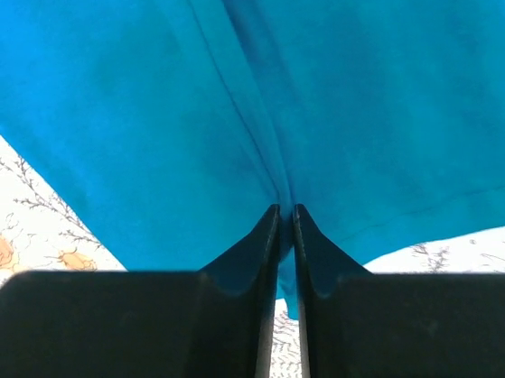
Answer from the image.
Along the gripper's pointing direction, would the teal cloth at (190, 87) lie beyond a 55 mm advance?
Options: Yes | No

No

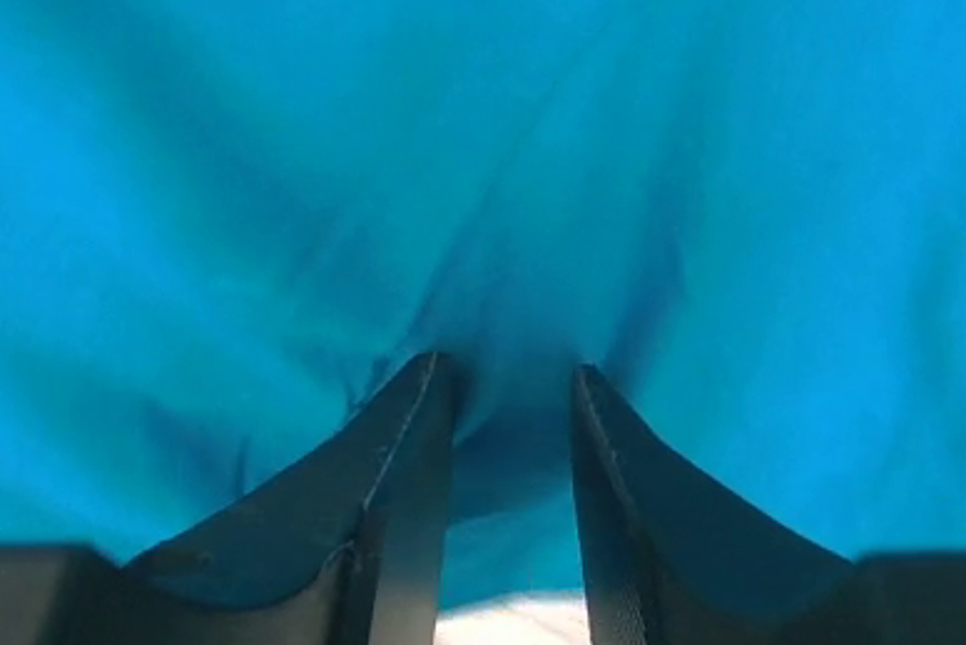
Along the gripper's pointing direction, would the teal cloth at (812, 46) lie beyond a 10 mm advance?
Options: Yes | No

Yes

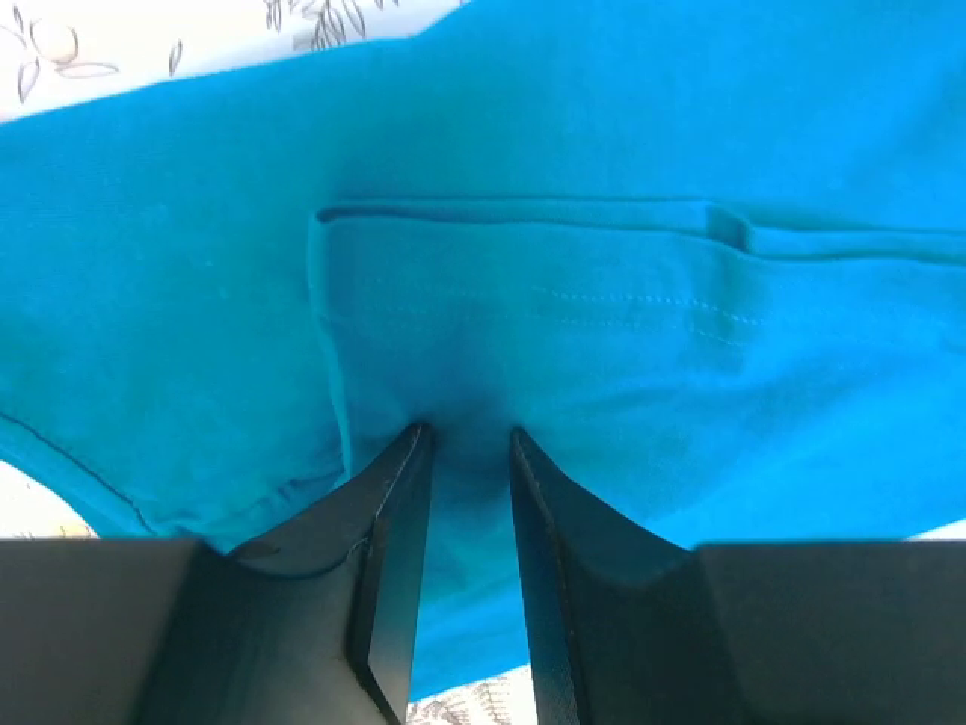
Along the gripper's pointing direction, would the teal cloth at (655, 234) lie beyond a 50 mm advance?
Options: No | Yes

No

